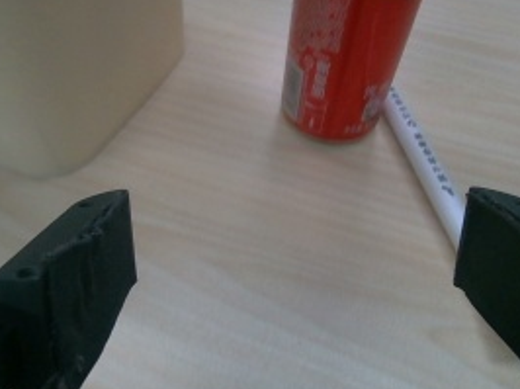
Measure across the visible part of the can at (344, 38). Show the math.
True size ≈ 5.2 cm
Endpoints: (291, 32), (403, 45)
Size in the image = √((403 - 291)² + (45 - 32)²) = 113 px
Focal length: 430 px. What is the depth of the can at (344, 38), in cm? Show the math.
Depth = focal length × true size / size in the image = 430 × 5.2 / 113 = 19.8 cm
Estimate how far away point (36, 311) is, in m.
0.063
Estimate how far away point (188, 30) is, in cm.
29.7
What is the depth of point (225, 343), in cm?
16.8
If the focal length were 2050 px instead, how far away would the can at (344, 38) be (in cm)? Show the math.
Depth = focal length × true size / size in the image = 2050 × 5.2 / 113 = 94.3 cm
